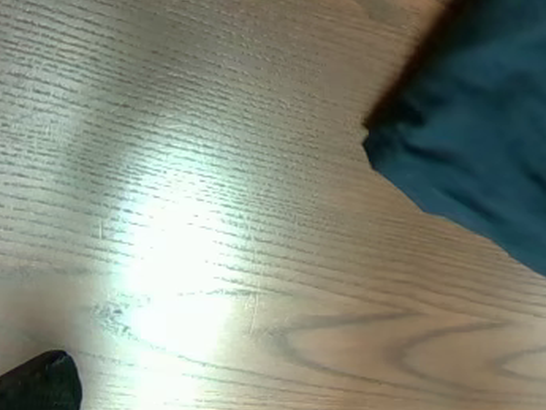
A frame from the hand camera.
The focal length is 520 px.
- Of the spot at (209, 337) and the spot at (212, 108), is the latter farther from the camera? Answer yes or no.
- No
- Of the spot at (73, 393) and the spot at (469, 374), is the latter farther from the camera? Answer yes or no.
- Yes
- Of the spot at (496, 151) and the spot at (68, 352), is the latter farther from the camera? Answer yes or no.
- Yes
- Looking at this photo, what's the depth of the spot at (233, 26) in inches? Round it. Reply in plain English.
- Looks like 10 inches.
